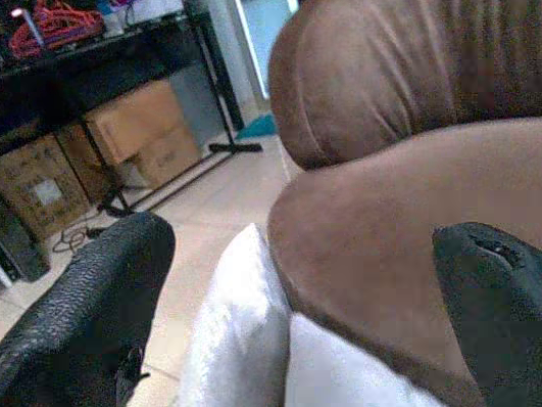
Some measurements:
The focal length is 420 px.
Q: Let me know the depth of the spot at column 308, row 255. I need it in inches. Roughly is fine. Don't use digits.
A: Nineteen inches.
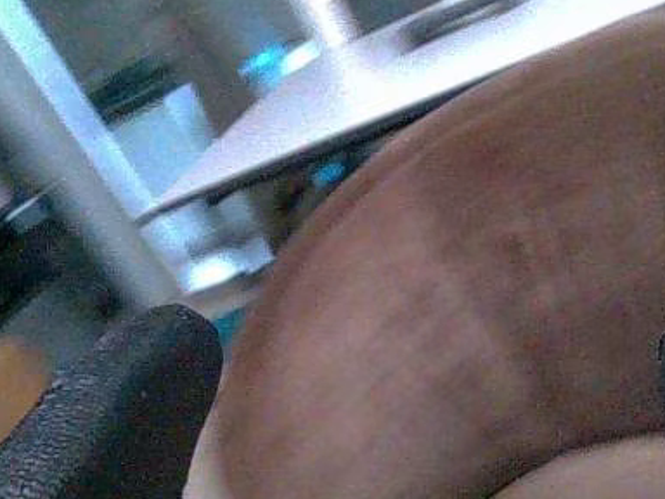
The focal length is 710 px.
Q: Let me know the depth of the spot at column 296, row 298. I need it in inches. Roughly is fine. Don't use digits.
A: Twenty-five inches.
